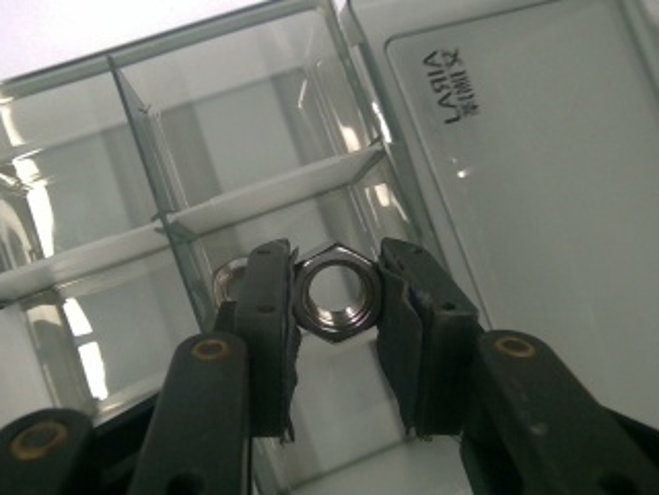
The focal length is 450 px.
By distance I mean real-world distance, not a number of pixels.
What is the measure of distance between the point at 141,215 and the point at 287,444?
0.312 ft

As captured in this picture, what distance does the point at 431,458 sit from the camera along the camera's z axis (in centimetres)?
16.2

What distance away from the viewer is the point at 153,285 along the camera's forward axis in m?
0.15

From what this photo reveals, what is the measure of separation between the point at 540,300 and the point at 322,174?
96 mm

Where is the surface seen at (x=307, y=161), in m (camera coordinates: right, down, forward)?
(-0.008, -0.031, 0.162)

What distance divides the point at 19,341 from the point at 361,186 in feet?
0.43

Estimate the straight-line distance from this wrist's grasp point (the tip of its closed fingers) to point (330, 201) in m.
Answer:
0.06

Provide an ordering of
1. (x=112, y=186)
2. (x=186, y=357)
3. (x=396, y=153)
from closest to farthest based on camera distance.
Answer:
(x=186, y=357) → (x=396, y=153) → (x=112, y=186)

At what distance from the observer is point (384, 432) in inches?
6.33

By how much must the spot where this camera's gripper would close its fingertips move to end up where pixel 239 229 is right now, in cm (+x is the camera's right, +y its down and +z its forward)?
(-3.2, -1.5, 4.4)

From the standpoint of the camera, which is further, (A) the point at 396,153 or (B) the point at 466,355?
(A) the point at 396,153

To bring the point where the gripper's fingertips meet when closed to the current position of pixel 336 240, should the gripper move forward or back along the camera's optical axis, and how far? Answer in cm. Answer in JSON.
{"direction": "forward", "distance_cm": 4.9}

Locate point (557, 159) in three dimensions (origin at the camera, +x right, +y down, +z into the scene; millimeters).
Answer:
(84, -33, 173)

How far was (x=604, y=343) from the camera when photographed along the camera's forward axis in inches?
6.75

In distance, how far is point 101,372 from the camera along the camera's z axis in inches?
5.76

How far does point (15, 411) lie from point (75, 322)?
0.116 feet

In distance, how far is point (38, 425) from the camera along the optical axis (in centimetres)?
5.3

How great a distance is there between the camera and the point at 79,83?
5.99 inches

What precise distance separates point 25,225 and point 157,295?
0.05 m

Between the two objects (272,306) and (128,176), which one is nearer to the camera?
(272,306)

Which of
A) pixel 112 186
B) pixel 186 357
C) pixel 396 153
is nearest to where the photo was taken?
pixel 186 357

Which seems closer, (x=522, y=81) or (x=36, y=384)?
(x=36, y=384)

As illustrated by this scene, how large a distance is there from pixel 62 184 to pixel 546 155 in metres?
0.17

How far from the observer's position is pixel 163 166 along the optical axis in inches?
6.05

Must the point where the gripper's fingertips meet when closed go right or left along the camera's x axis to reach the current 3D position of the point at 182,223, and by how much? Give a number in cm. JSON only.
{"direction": "left", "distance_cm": 4.2}

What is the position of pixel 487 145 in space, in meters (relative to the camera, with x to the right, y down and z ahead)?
(0.056, -0.037, 0.165)

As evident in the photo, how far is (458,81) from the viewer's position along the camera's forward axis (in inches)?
6.35
